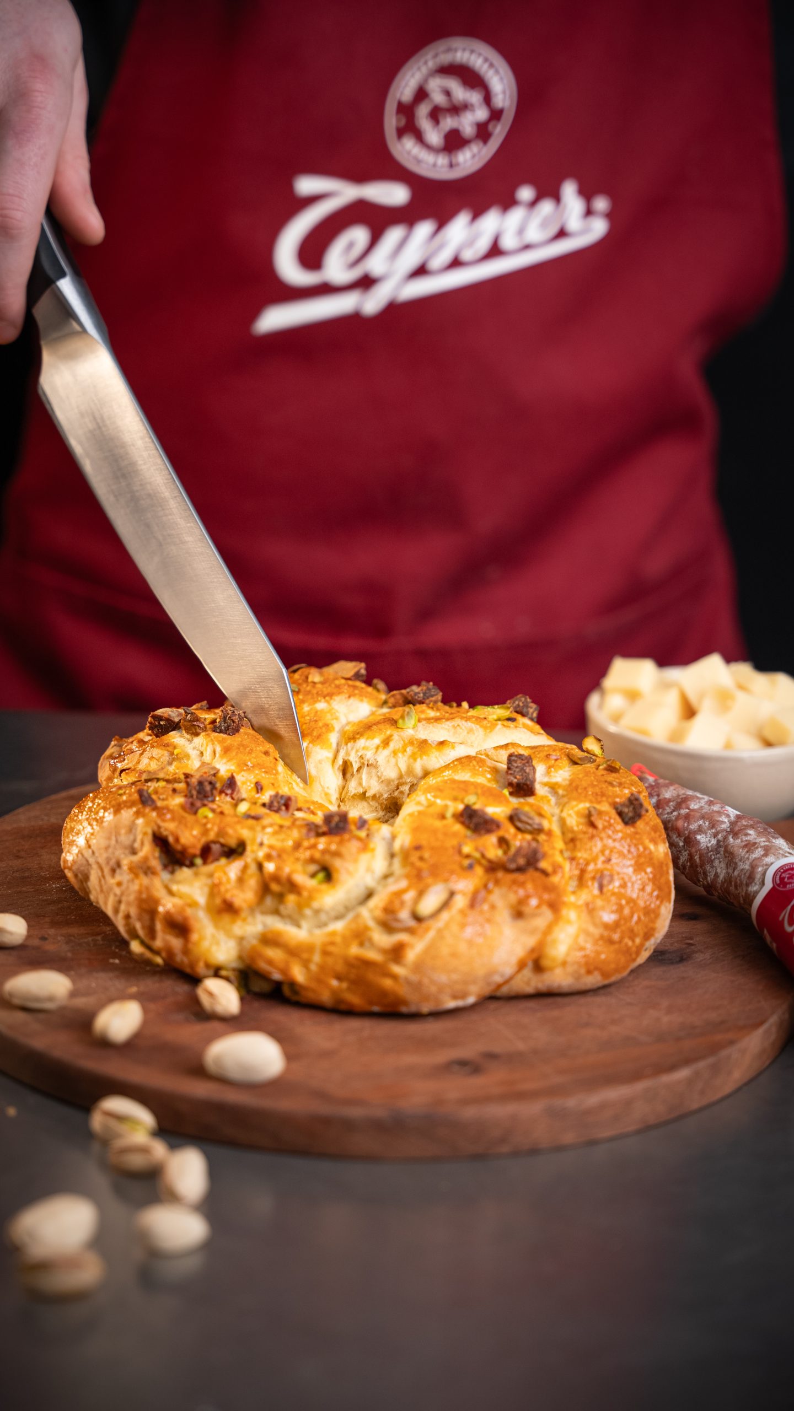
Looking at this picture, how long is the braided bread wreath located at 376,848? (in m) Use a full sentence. The real-world length of the braided bread wreath located at 376,848 comes to approximately 0.201 m.
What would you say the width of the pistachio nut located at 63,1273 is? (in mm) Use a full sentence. Side to side, the width of the pistachio nut located at 63,1273 is about 13 mm.
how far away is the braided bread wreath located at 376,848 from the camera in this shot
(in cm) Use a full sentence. In camera coordinates, the braided bread wreath located at 376,848 has a depth of 55.0 cm.
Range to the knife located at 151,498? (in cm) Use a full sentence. The knife located at 151,498 appears at a camera distance of 61.8 cm.
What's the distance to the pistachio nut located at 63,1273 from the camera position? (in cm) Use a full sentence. The pistachio nut located at 63,1273 appears at a camera distance of 44.2 cm.
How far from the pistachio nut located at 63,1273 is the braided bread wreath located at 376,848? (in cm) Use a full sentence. The distance from the braided bread wreath located at 376,848 to the pistachio nut located at 63,1273 is 17.1 cm.
